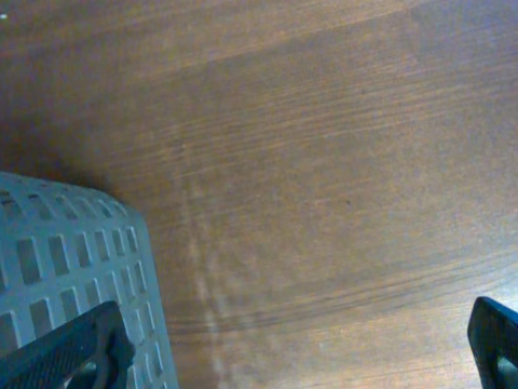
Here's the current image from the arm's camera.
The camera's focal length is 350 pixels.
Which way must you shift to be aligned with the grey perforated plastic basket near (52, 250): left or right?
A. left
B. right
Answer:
A
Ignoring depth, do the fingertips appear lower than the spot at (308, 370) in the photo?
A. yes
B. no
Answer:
B
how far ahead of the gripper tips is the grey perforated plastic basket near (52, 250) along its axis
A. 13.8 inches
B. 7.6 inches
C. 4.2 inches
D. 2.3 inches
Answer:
C
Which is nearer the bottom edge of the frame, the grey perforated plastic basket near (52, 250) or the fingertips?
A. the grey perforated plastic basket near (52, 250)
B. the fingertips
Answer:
B
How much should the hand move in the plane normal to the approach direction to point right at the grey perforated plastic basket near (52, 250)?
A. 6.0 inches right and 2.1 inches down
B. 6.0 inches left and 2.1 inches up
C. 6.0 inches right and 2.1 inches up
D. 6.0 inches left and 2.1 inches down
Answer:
D
